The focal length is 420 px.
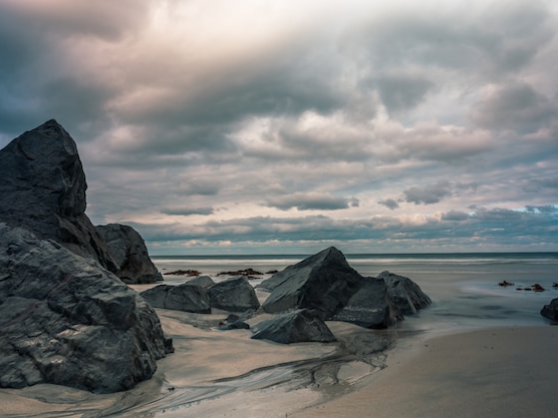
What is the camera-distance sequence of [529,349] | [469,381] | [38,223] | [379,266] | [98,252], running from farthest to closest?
[379,266] → [98,252] → [38,223] → [529,349] → [469,381]

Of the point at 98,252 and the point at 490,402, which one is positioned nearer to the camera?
the point at 490,402

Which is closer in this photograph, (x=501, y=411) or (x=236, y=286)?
(x=501, y=411)

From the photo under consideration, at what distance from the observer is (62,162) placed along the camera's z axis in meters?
9.02

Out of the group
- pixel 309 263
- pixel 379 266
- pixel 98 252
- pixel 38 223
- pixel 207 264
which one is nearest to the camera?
pixel 38 223

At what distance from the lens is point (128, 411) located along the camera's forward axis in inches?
162

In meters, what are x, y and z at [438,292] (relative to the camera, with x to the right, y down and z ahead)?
(7.02, 3.68, 18.27)

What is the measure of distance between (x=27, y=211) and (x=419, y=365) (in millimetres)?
7603

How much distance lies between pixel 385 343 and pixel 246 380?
3532 millimetres

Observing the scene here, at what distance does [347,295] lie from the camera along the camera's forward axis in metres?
10.4

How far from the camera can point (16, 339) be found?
484 centimetres

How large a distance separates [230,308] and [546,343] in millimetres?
7825

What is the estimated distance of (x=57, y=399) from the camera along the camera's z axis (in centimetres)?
427

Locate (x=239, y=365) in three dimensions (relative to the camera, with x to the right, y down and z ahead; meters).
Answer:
(-0.55, 2.18, 5.82)

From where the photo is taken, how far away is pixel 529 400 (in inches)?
164

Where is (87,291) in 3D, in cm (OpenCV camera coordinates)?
(-243, 105, 536)

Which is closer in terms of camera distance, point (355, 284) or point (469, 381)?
point (469, 381)

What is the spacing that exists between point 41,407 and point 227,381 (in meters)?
1.98

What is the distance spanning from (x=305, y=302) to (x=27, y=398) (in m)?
6.89

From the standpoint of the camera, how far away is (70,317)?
5.12m

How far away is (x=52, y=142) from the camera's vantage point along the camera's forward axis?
30.1 feet

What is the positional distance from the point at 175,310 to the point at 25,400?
7017 millimetres

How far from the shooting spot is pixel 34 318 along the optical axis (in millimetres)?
5086
